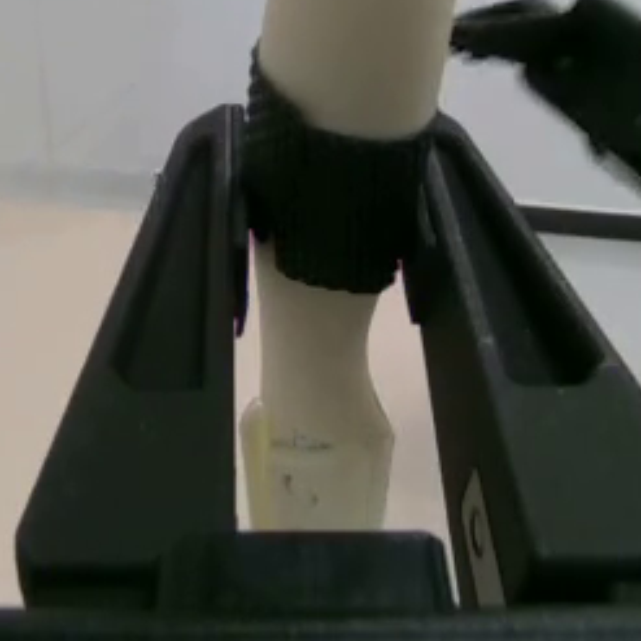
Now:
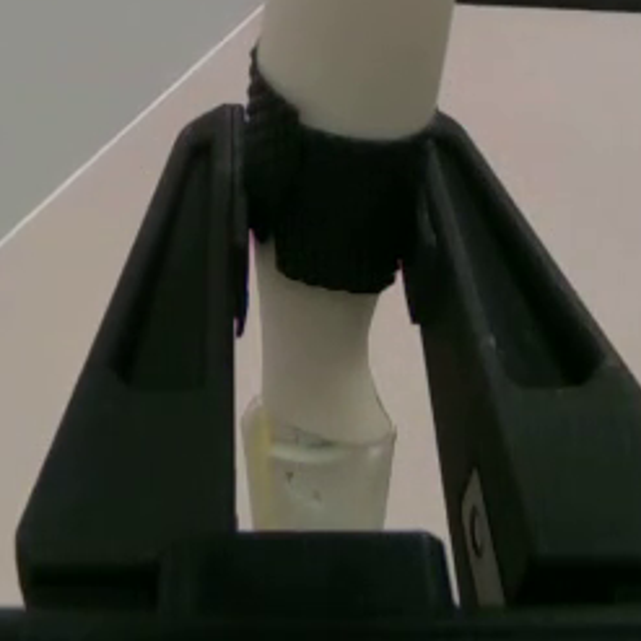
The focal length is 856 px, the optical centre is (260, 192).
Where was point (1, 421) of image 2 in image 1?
out of view
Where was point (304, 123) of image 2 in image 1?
on the gripper
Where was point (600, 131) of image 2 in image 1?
hidden
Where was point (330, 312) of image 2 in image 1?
on the gripper
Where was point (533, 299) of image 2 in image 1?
on the gripper
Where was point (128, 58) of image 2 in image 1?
out of view
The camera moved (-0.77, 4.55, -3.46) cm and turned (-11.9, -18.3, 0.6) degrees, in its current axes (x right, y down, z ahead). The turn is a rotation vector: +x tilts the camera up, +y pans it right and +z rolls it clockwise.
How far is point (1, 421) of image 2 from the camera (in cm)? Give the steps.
In image 1: out of view, so can't triangulate
Estimated depth ≈ 59.9 cm
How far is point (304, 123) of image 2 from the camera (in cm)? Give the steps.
In image 1: it moves with the camera, so can't triangulate
Estimated depth ≈ 9.8 cm
